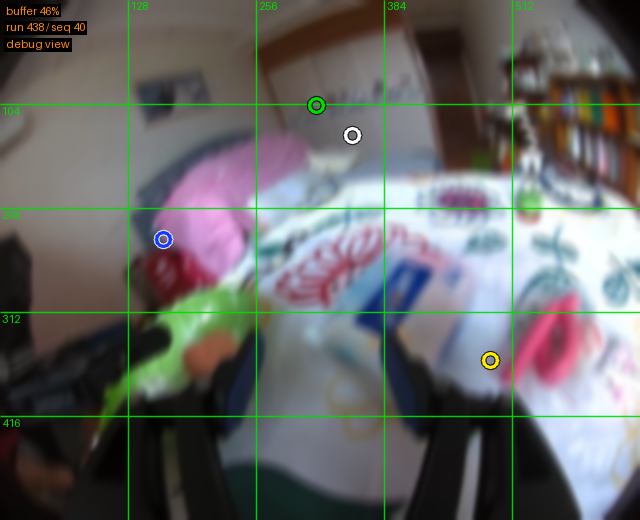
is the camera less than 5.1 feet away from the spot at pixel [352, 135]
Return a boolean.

False

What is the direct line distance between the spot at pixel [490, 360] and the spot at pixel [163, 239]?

6.7 feet.

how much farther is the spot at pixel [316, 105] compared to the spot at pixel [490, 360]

9.9 feet.

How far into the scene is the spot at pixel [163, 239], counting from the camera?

5.4 feet.

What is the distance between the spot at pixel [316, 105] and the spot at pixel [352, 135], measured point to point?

2.4 feet.

